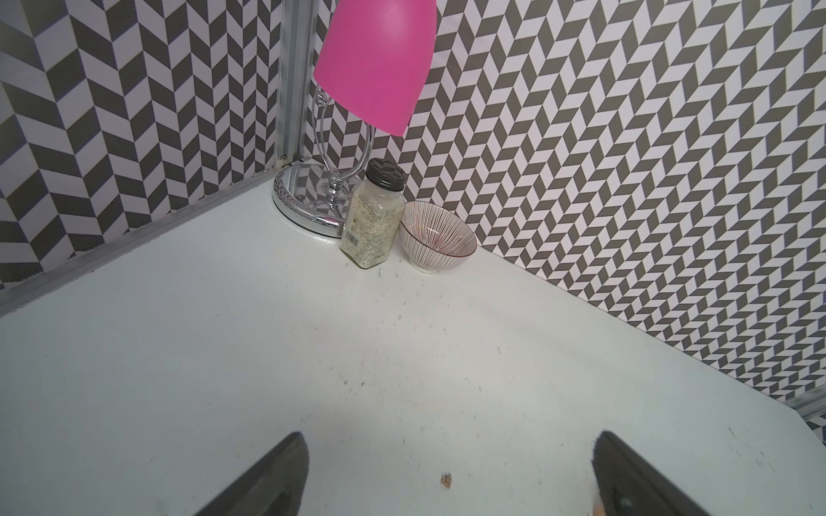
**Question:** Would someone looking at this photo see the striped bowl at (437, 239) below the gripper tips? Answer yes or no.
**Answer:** no

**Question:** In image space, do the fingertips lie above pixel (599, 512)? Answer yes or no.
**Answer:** yes

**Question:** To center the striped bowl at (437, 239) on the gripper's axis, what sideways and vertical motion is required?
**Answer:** left: 0.7 cm, down: 5.4 cm

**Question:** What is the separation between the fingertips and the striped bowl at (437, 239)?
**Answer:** 36.5 cm

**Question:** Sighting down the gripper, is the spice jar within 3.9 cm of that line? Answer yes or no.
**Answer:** no

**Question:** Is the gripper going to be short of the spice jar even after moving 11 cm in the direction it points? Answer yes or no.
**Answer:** yes

